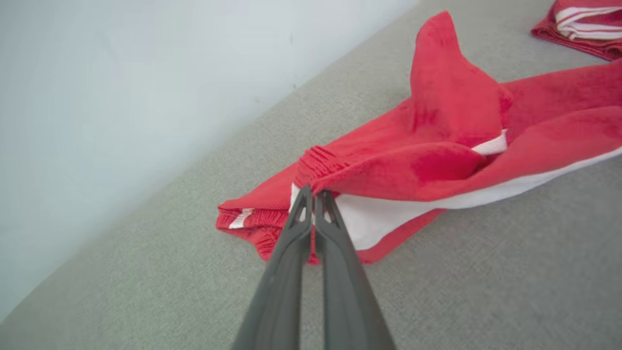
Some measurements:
**Question:** Which of the point at (174, 77) and the point at (226, 273) is at the greater distance from the camera? Return JSON.
**Answer:** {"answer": "point at (174, 77)"}

**Question:** What distance is the point at (504, 51) from the camera at (centimetres)? A rough figure will do. Return JSON.
**Answer:** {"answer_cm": 29}

**Question:** Can you tell how far the point at (277, 85) is from the camera (centimetres)? A rough figure will do. Return JSON.
**Answer:** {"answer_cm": 50}

**Question:** Next, the distance between the point at (277, 85) and the point at (226, 273). (in centimetres) A rough figure will do. Return JSON.
**Answer:** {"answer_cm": 39}

**Question:** how far apart the point at (61, 23) and the point at (197, 183)
(in centimetres) A rough figure will do. Return JSON.
**Answer:** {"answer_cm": 25}

**Question:** Tell me the distance from the viewpoint to the point at (514, 77). (in centimetres) A rough figure will do. Return JSON.
**Answer:** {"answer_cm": 26}

